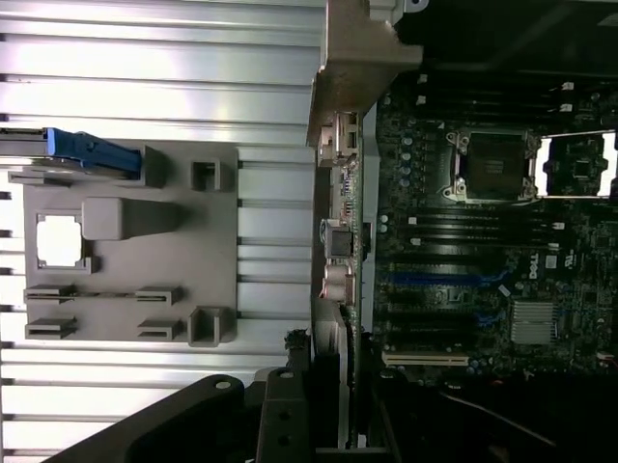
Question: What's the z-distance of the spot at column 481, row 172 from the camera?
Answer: 37.9 centimetres

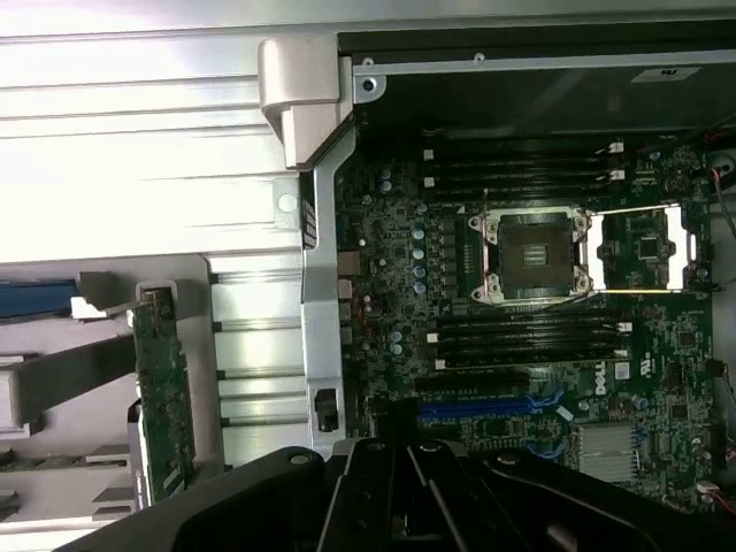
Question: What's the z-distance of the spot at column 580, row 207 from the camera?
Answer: 34.9 centimetres

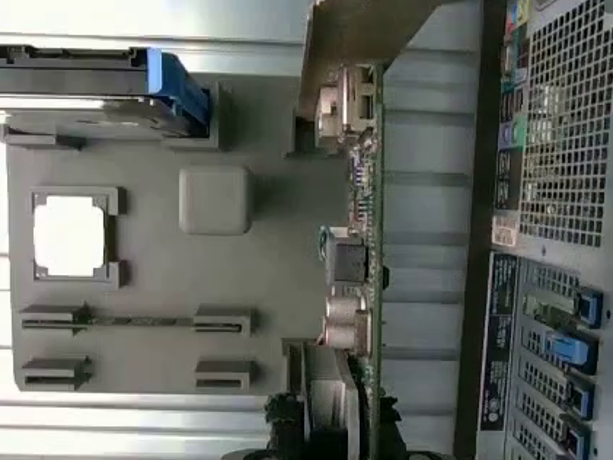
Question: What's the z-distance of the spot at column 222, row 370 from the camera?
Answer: 36.0 centimetres

